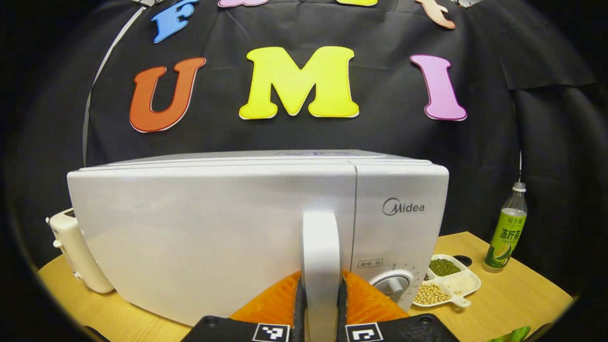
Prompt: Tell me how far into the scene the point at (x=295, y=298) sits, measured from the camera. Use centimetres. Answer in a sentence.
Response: The estimated depth of the point at (x=295, y=298) from the camera is 9.3cm.

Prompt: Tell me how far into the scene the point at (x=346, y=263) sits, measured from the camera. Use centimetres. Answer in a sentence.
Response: The estimated depth of the point at (x=346, y=263) from the camera is 12.1cm.

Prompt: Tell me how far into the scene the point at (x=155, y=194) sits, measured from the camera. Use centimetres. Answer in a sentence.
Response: The estimated depth of the point at (x=155, y=194) from the camera is 11.5cm.

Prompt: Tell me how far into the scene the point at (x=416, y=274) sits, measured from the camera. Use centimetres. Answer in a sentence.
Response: The estimated depth of the point at (x=416, y=274) from the camera is 12.7cm.

